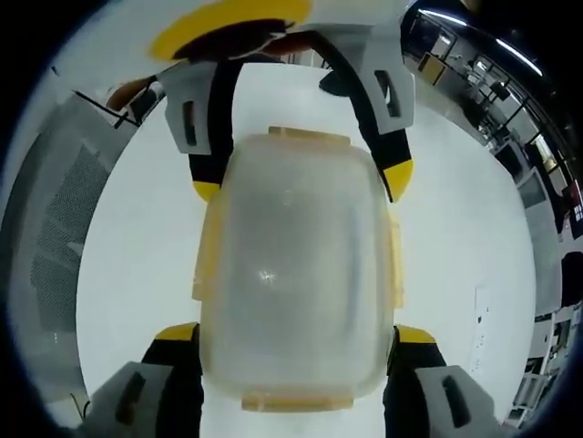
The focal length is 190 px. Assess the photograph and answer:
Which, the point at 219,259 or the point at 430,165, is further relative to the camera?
the point at 430,165

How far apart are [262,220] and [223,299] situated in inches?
2.86

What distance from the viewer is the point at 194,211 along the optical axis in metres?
0.180

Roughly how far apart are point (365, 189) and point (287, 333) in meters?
0.148

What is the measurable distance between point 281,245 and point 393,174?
100 millimetres

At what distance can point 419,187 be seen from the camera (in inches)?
8.76

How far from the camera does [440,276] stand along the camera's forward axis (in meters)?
0.182

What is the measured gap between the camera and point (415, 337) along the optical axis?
0.075m

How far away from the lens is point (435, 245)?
0.195 meters

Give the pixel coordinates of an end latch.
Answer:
(310, 137)

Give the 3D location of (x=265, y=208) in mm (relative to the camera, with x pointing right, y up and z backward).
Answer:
(-23, 21, -164)

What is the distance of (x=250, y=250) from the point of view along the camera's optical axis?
152 millimetres

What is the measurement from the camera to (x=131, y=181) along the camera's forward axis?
186mm

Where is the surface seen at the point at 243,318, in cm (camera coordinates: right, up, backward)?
(-3.7, -6.6, -13.3)

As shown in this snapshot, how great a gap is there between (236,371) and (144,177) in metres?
0.246

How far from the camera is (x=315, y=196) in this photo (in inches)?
6.78

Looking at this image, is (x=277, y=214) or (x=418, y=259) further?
(x=418, y=259)
